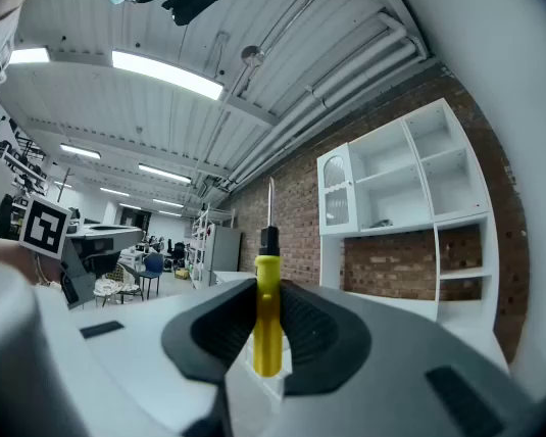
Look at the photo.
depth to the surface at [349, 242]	1.23 metres
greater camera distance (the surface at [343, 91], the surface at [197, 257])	The surface at [197, 257]
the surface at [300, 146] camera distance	1.99 metres
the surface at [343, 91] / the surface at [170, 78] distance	1.66 metres
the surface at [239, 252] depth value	2.95 metres
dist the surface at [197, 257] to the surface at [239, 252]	1.26 metres
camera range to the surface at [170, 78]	0.97 metres
